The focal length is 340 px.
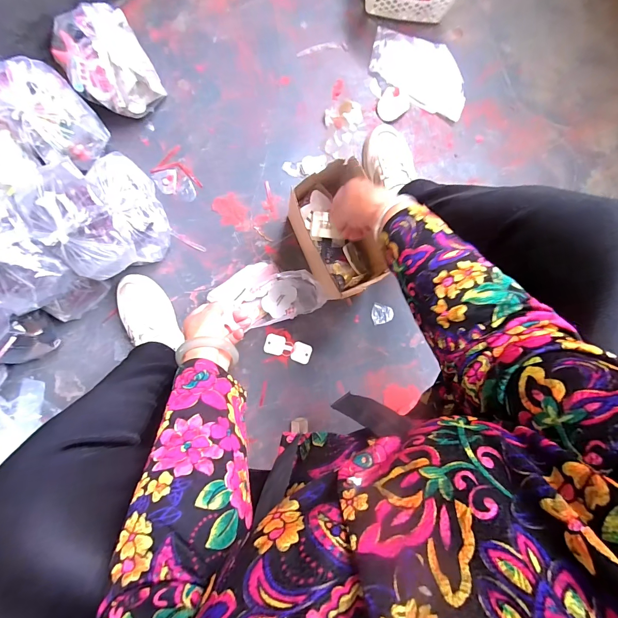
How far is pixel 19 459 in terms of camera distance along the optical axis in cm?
30.0

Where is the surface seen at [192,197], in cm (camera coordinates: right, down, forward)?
(-23.6, -22.4, 68.4)

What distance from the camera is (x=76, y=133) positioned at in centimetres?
58.8

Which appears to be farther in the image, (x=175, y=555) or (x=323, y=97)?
(x=323, y=97)

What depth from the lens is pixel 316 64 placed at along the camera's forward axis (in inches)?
27.14

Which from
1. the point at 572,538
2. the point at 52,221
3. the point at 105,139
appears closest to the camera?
the point at 572,538

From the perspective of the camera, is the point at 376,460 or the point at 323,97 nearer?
the point at 376,460

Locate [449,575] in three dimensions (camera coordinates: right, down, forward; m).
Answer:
(0.062, 0.118, 0.145)

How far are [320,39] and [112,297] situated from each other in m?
0.66

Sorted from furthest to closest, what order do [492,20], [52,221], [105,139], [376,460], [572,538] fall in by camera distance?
[492,20], [105,139], [52,221], [376,460], [572,538]

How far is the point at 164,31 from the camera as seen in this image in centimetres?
66.5

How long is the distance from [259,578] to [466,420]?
0.16m

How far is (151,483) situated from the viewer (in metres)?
0.29

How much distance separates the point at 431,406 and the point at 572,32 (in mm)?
907

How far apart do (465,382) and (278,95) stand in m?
0.66

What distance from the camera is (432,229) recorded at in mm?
352

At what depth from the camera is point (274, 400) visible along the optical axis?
2.357ft

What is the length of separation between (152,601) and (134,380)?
33.2cm

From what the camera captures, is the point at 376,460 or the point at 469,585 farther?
the point at 376,460

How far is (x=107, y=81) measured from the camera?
58.7 centimetres

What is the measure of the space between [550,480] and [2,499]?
15.33 inches

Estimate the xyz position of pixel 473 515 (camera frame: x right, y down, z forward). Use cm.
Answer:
(7.9, 10.0, 16.0)

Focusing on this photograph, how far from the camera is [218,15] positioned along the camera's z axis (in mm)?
675
